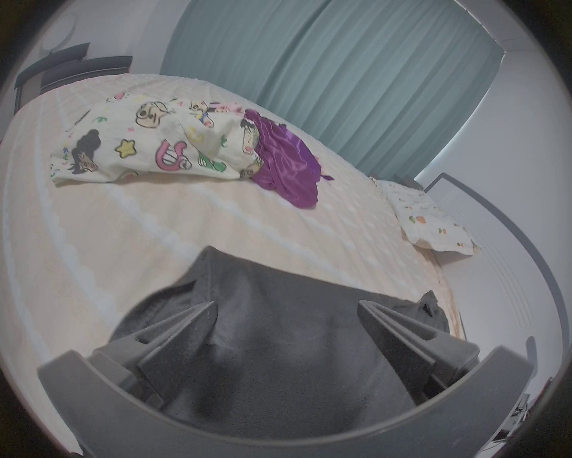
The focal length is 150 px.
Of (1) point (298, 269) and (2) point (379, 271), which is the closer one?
(1) point (298, 269)

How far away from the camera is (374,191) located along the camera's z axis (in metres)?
0.727

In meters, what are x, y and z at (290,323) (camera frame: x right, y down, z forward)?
(0.004, 0.081, 0.120)

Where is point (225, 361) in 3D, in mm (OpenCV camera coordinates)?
(-40, 89, 80)

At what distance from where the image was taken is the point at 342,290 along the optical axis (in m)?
0.172

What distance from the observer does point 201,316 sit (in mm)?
71

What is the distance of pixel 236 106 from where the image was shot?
0.901 feet

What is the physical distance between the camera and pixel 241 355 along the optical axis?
8.8 cm

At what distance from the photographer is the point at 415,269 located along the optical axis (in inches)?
15.04

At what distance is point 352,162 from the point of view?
4.303 ft

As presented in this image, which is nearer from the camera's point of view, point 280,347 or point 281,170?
point 280,347

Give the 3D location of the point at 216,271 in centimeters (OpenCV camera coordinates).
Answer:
(-4.7, 2.9, 9.9)

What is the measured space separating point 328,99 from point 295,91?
0.295 m

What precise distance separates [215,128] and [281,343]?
0.824 ft

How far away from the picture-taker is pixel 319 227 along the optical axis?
0.251 meters

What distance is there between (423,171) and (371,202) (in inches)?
45.38

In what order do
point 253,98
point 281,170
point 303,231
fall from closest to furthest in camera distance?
point 303,231 < point 281,170 < point 253,98

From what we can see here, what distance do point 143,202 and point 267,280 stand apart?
151mm

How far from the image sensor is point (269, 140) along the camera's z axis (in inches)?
10.67

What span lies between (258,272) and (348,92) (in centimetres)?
151.0

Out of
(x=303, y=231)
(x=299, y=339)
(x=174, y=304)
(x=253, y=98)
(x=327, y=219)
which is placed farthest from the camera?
(x=253, y=98)

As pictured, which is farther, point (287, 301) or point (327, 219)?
point (327, 219)

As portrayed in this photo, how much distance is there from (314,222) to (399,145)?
147.7 centimetres
